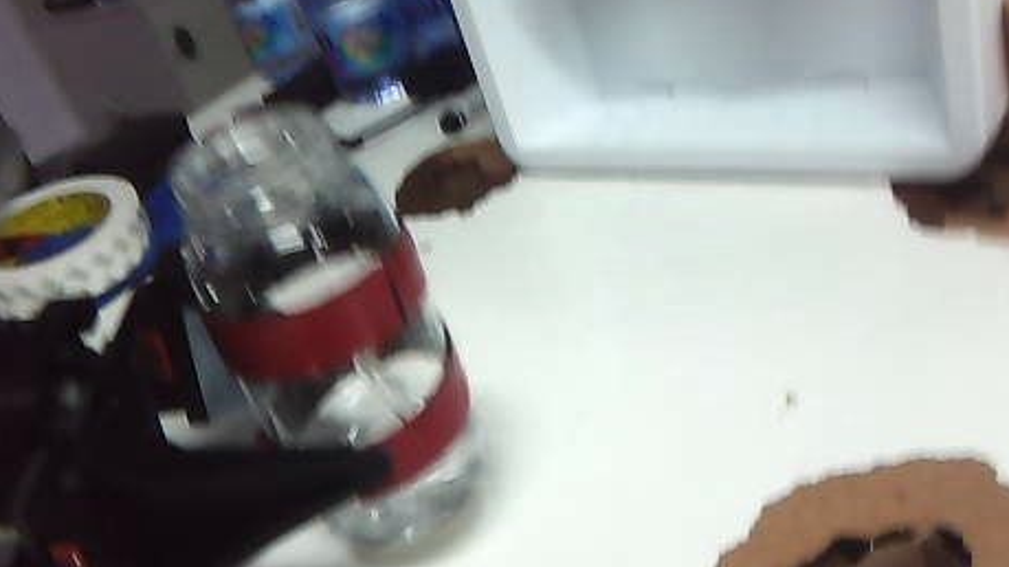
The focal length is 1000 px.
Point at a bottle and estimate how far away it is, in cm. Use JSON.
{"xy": [300, 260], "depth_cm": 26.4}
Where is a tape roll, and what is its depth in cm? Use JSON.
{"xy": [71, 238], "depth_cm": 60.1}
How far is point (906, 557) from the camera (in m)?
0.268
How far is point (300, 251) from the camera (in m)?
0.264
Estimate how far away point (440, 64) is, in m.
0.706
